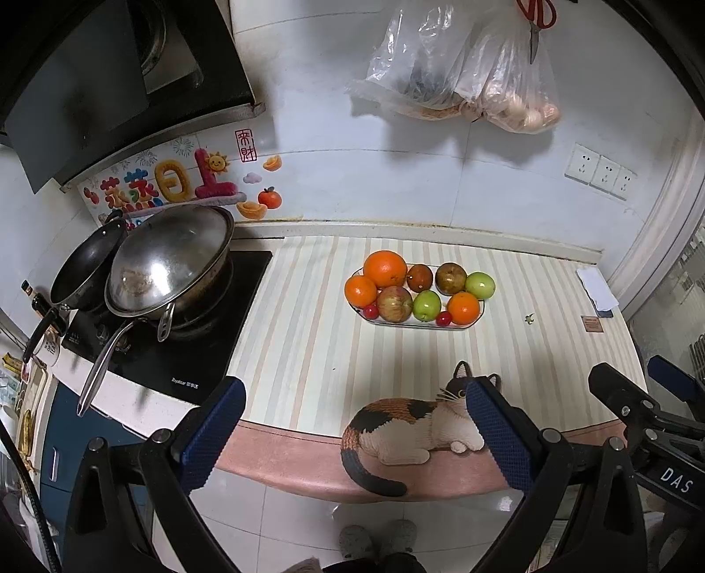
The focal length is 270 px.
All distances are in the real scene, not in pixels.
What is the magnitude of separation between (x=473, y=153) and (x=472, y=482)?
61.1 cm

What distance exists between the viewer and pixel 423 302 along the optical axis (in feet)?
1.555

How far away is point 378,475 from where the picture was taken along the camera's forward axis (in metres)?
0.341

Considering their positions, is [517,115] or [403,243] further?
[403,243]

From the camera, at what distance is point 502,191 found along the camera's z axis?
52.5 cm

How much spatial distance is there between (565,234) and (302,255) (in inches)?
28.66

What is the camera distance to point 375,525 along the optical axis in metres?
0.811

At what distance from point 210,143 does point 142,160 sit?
25.2 centimetres

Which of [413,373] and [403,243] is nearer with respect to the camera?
[413,373]

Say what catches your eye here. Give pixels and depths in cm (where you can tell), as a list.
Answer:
- lidded wok [172, 260]: 39.6 cm
- red apple [394, 303]: 46.1 cm
- white oval plate [481, 310]
- cat-shaped mat [409, 427]: 38.7 cm

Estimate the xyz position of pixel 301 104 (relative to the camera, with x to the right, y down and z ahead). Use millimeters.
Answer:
(-102, -379, 424)

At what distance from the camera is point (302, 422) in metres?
0.400

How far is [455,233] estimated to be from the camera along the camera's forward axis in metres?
0.630

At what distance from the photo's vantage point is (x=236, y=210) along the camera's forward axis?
64.8cm

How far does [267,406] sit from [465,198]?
0.598 meters

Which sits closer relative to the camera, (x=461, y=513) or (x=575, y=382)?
(x=575, y=382)

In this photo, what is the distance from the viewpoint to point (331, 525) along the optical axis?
817mm

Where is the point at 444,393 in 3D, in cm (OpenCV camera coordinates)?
(15.4, 16.2, 42.0)
